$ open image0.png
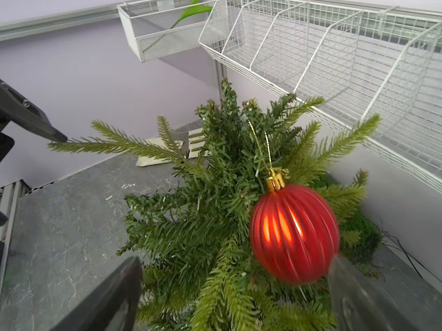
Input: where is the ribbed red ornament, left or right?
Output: right
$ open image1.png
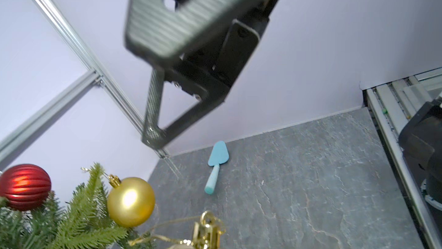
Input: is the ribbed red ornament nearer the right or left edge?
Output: left
